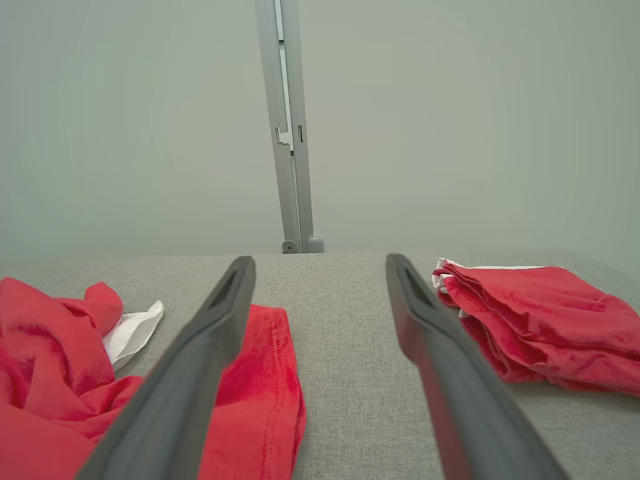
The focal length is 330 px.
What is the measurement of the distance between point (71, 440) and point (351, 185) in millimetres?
657

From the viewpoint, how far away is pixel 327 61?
64.7cm

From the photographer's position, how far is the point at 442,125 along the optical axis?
68.5 cm

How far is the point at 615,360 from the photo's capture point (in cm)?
22.3

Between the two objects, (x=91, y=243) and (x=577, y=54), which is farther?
(x=91, y=243)

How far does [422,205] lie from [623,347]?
55.8cm

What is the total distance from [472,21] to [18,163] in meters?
1.06

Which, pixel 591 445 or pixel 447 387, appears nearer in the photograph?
pixel 447 387

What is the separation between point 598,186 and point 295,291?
29.41 inches

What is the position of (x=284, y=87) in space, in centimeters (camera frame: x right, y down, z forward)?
(-7.4, -31.4, 66.8)

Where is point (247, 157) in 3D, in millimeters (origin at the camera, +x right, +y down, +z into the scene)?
(-165, -185, 728)

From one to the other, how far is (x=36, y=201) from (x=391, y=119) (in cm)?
89.6

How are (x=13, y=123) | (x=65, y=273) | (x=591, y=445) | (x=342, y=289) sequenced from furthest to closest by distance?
1. (x=13, y=123)
2. (x=65, y=273)
3. (x=342, y=289)
4. (x=591, y=445)

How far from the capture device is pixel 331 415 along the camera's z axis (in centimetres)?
23.0

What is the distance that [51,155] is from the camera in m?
0.74

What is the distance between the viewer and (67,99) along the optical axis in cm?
68.5

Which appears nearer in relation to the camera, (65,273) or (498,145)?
(65,273)

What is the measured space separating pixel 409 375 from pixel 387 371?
17 millimetres

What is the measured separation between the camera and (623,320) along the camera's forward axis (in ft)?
0.80

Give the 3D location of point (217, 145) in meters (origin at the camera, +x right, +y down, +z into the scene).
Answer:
(-0.228, -0.211, 0.717)

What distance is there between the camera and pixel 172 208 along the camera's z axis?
0.79m

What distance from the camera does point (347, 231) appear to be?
0.80m

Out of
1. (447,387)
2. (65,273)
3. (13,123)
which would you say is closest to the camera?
(447,387)
